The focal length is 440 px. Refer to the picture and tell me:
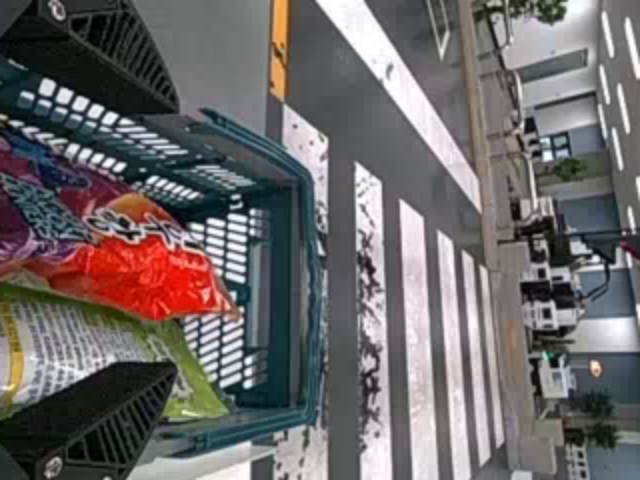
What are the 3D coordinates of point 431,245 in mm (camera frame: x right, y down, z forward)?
(974, 44, 3759)

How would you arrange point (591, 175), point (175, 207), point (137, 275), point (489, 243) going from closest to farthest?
point (137, 275) → point (175, 207) → point (489, 243) → point (591, 175)

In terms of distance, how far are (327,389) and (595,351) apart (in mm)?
12567

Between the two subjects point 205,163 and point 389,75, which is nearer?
point 205,163

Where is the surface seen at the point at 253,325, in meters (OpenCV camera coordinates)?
(-0.056, 0.072, 0.369)

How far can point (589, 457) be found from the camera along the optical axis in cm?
1112.6

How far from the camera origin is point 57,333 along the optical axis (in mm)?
223

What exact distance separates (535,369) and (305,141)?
7454mm

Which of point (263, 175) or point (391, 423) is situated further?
point (391, 423)

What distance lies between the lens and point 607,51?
995.5 centimetres

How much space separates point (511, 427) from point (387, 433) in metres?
3.951

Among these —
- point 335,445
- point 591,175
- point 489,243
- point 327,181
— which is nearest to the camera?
point 335,445

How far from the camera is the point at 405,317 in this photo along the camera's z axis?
2.998 meters

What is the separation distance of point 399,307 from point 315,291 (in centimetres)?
267.9

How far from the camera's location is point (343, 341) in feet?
7.250

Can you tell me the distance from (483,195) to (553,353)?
397.2 cm

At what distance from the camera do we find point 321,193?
2.207m

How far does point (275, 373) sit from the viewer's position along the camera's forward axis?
335mm

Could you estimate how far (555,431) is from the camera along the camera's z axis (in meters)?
6.702

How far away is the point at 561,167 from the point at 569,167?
22.0 cm

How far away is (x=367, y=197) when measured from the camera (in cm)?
270.9

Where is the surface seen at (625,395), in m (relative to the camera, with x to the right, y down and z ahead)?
(8.106, 4.131, 11.067)

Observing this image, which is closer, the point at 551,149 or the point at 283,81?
the point at 283,81
